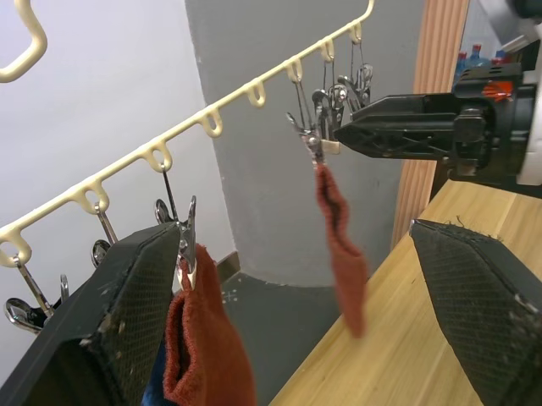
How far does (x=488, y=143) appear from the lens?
0.16 metres

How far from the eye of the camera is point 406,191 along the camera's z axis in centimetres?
48.9

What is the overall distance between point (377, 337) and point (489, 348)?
26.9 cm

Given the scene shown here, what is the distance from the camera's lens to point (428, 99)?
0.567 ft

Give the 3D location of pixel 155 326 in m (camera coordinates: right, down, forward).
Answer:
(-0.027, 0.030, 0.079)

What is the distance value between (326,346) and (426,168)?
28.6cm

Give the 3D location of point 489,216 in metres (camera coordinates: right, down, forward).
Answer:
(0.302, 0.021, 0.440)

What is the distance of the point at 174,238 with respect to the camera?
0.321ft

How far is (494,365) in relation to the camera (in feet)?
0.22

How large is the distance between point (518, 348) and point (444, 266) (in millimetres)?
27

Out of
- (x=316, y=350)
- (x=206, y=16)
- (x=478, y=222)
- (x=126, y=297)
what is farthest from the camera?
(x=206, y=16)

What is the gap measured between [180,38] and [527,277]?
1020 mm

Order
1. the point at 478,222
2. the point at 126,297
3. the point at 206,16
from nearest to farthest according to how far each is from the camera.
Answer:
the point at 126,297 < the point at 478,222 < the point at 206,16

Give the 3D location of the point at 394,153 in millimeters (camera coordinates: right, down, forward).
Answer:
(71, -27, 185)

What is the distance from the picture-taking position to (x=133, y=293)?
6.8 centimetres

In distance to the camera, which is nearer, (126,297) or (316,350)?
(126,297)

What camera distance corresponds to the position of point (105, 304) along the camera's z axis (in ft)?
0.20

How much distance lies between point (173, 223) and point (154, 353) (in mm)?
38

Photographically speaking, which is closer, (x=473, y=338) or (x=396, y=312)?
(x=473, y=338)

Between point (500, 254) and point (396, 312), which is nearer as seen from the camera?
point (500, 254)

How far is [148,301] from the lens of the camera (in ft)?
0.25

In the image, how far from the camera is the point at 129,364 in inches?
2.57
